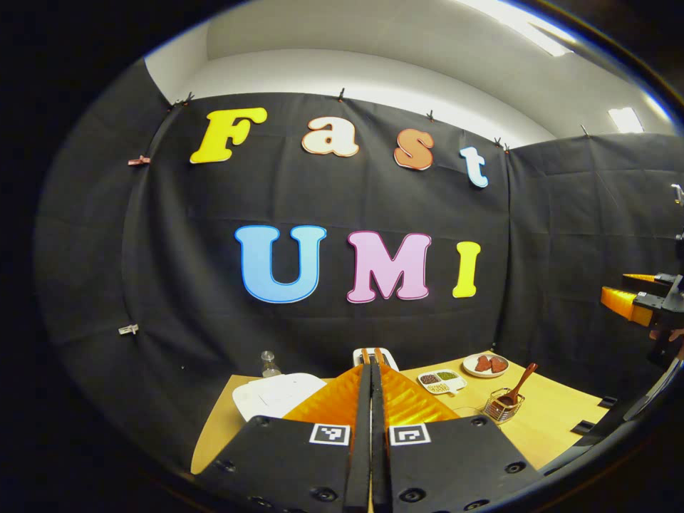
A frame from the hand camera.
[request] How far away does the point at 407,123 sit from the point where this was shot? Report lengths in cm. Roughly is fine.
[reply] 90 cm
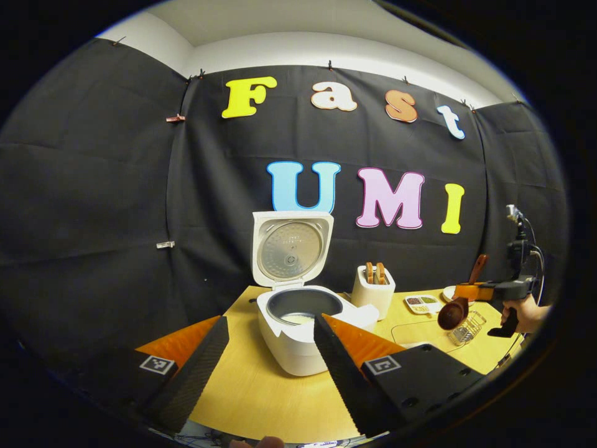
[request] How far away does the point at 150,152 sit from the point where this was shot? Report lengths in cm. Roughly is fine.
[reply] 68 cm
